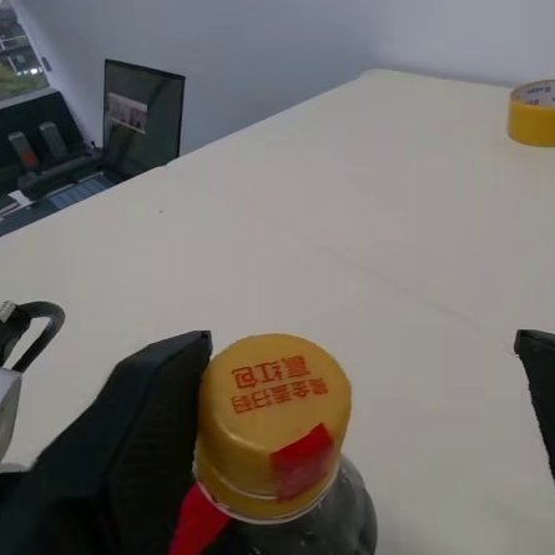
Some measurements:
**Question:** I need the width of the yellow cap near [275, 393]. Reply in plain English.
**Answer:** It's about 2.6 cm across.

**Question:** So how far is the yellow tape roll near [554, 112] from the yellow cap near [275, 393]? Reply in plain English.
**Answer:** Estimated: 47.1 cm.

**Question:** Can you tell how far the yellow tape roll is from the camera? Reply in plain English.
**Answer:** Around 45.4 cm.

